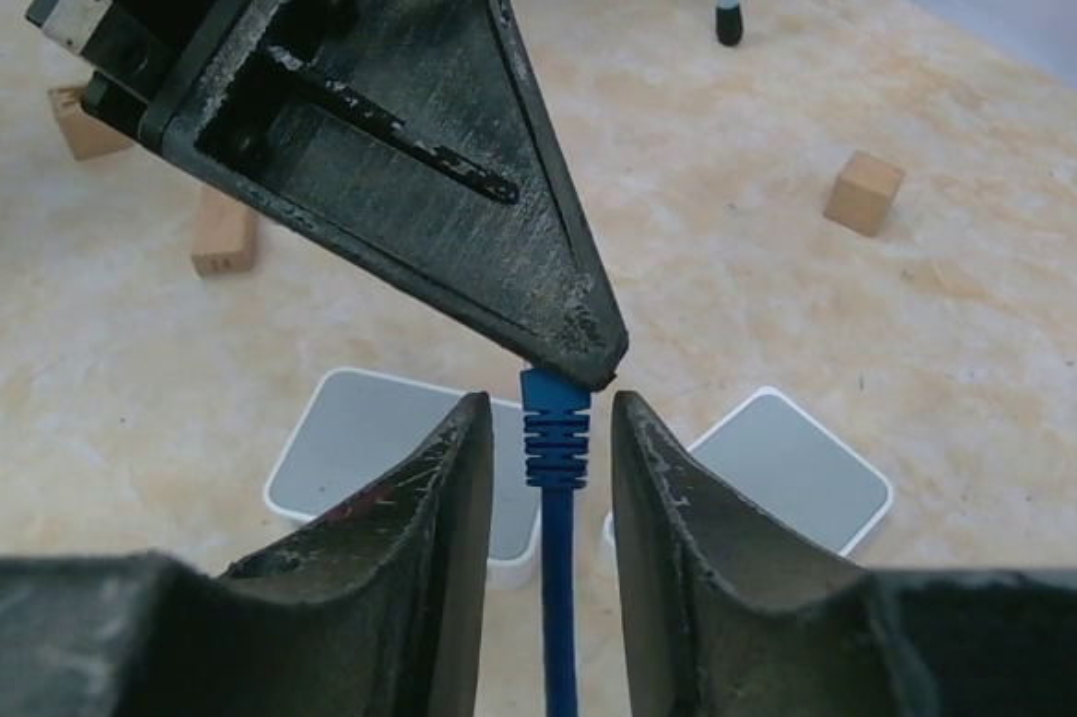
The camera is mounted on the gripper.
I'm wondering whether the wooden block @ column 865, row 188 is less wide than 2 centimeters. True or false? false
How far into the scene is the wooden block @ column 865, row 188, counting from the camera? Roughly 427 millimeters.
